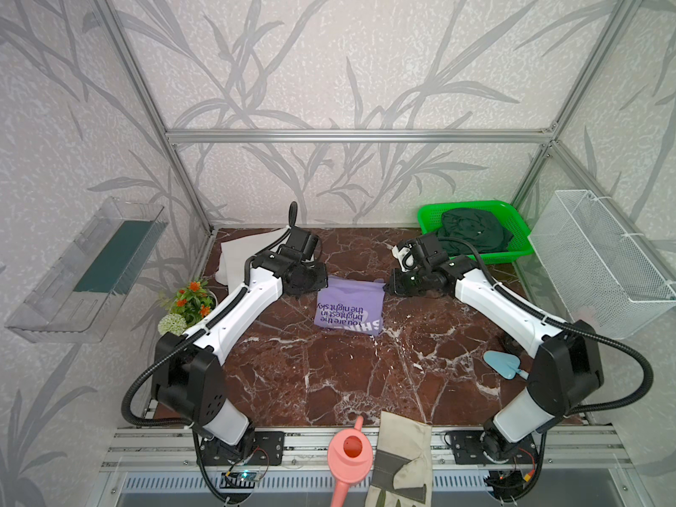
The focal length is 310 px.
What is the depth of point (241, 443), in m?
0.646
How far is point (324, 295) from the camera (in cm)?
87.0
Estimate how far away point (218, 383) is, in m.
0.464
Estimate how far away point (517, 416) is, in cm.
58.5
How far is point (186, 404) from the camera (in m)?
0.449
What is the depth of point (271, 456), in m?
0.734
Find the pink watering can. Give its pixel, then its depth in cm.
(350, 454), 64.2 cm
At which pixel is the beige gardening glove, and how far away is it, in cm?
(402, 476), 70.4 cm
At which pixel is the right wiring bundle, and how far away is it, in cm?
(507, 486), 74.0 cm
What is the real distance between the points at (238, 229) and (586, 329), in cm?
112.8
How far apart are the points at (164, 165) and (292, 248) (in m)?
0.638
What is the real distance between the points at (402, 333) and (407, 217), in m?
0.506
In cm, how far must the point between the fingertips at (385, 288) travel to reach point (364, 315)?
10.3
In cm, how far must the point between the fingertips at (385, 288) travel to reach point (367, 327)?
13.3
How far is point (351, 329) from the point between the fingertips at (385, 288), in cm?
16.4
